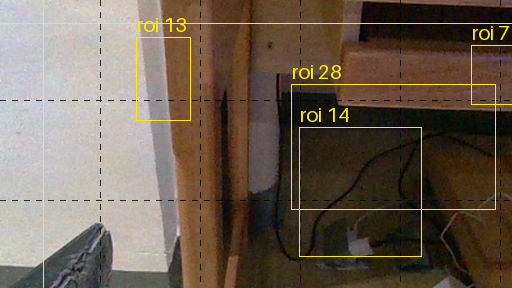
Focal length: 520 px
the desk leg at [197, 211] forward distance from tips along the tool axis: 0.300 m
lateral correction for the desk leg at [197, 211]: left
